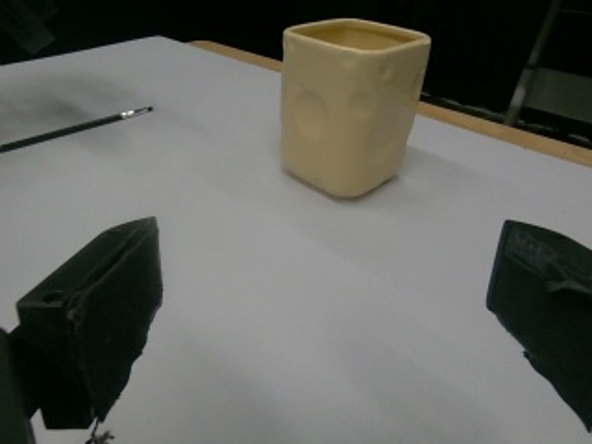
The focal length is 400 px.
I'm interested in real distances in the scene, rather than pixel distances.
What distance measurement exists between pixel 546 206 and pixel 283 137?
21.0cm

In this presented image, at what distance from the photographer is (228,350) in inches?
7.84

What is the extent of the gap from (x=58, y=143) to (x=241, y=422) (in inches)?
12.28

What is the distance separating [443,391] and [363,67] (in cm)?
18.1

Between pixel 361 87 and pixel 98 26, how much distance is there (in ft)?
4.237

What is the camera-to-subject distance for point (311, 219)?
0.945ft

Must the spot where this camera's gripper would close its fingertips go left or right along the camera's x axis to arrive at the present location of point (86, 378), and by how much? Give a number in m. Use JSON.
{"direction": "left", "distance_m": 0.040}

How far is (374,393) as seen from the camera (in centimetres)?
18.5

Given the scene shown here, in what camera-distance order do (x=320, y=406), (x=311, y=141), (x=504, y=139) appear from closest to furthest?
(x=320, y=406) → (x=311, y=141) → (x=504, y=139)

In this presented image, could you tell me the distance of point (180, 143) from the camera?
14.59 inches

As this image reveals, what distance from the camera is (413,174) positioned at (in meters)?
0.346

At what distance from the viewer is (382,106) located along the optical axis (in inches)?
10.34

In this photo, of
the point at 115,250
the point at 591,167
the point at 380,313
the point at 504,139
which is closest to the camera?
the point at 115,250

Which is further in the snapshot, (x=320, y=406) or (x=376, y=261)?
(x=376, y=261)

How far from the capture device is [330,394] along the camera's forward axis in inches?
7.22

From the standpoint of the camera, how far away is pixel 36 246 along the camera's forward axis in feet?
0.820

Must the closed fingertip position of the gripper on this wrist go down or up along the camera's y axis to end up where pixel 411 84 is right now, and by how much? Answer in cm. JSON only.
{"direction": "up", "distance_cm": 10.0}

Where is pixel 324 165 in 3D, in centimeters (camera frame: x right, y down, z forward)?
(2.0, -4.1, 29.1)

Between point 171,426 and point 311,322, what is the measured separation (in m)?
0.084

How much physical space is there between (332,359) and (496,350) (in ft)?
0.278

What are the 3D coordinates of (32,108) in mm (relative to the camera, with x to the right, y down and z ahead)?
(-282, -122, 419)

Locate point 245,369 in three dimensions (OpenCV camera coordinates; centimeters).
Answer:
(-2.4, 7.0, 19.1)

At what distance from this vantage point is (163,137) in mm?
378

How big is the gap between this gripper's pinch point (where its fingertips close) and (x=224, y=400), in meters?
0.106

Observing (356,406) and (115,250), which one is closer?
(115,250)

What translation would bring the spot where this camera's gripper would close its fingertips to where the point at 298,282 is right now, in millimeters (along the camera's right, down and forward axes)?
(-4, 29, 125)

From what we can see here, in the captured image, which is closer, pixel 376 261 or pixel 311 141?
pixel 376 261
